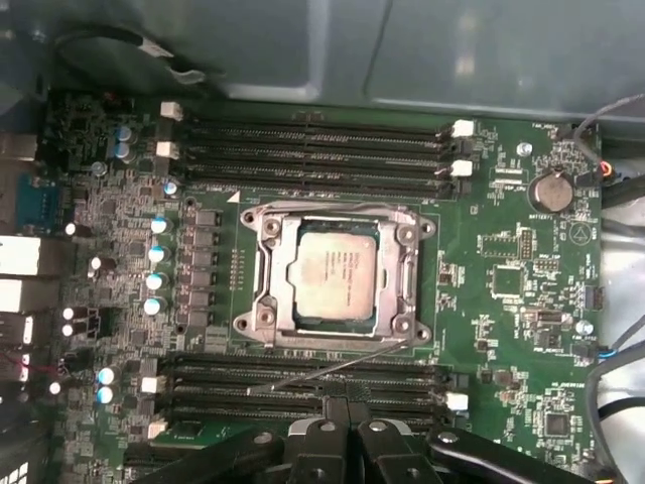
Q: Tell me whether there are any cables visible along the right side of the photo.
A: Yes, there are cables along the right side.
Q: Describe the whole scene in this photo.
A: A green circuit board with a square metal-topped processor in its middle sits inside a metal case, with long dark memory slots above and below the processor. Small electronic components and round capacitors cover the board, and cables run along the right side. A black gripper reaches in from the bottom edge.
Q: Find out if the cpu seen at (335, 269) is farther than 30 cm from the camera
(Y/N)
A: N
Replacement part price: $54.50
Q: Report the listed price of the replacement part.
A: The replacement part is listed at $54.50.
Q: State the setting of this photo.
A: The photo shows the inside of an open computer case.
